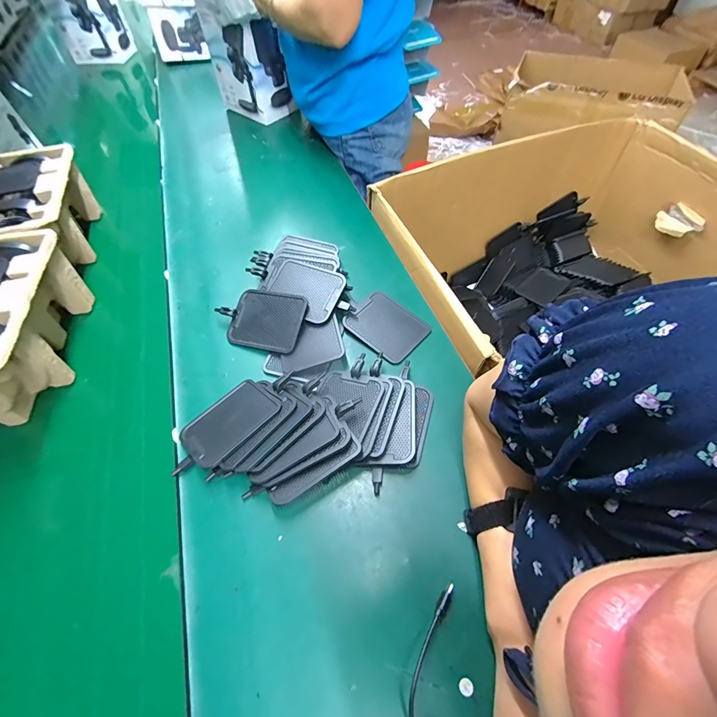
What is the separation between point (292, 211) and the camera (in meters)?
0.642

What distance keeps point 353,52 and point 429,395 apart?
591mm

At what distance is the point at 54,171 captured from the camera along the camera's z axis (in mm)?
548

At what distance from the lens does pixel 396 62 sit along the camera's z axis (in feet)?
2.121

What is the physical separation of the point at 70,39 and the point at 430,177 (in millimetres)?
1206

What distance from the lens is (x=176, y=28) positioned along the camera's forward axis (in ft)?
3.349

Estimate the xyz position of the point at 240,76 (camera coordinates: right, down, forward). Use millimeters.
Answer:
(-257, -613, 785)

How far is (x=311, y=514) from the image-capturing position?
0.356m

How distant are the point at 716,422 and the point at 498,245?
0.830 meters

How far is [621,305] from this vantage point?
177 mm

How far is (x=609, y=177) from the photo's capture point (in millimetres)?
795

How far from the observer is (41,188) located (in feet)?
1.702

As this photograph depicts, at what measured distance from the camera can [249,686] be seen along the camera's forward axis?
27.6 cm

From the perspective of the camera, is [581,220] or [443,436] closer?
[443,436]

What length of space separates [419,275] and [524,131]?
1375 millimetres

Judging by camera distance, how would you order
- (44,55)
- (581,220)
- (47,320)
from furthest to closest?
(44,55), (581,220), (47,320)

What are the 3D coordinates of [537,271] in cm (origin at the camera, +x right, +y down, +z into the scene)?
(40.4, -19.6, 79.8)

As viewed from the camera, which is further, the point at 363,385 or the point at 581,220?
the point at 581,220

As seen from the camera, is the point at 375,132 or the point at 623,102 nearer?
the point at 375,132

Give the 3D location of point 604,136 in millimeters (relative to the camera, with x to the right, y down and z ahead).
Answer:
(518, -467, 743)

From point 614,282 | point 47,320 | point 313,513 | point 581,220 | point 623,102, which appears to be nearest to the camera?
point 313,513

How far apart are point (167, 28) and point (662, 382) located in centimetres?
144.3

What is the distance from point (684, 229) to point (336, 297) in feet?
2.395
